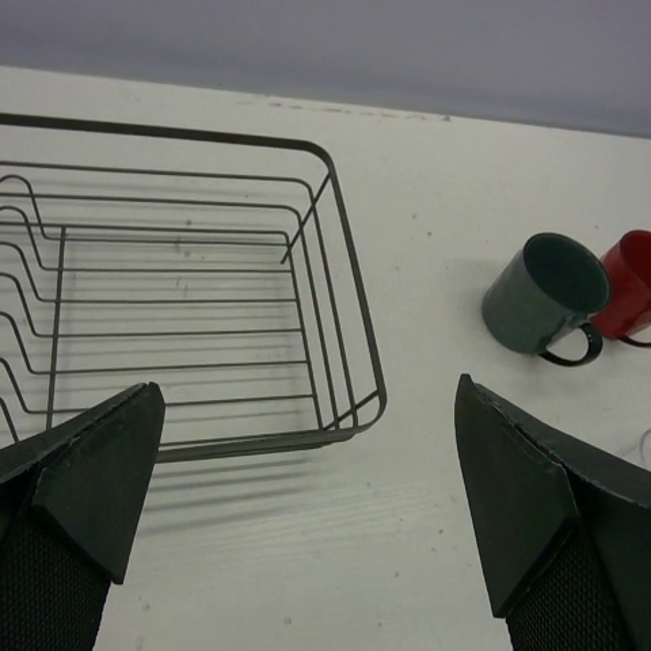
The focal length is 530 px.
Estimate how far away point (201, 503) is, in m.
0.375
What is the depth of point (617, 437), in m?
0.502
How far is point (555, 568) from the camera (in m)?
0.082
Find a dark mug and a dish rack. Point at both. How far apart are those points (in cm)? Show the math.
Dark mug: pixel (536, 319), depth ~ 47.7 cm
Dish rack: pixel (105, 258), depth ~ 45.8 cm
Gap in the image plane ~ 38.6 cm
Depth gap = 47.7 - 45.8 = 1.9 cm
Total distance = sqrt(gap in the image plane**2 + depth gap**2) = sqrt(38.6**2 + 1.9**2) = 38.6 cm
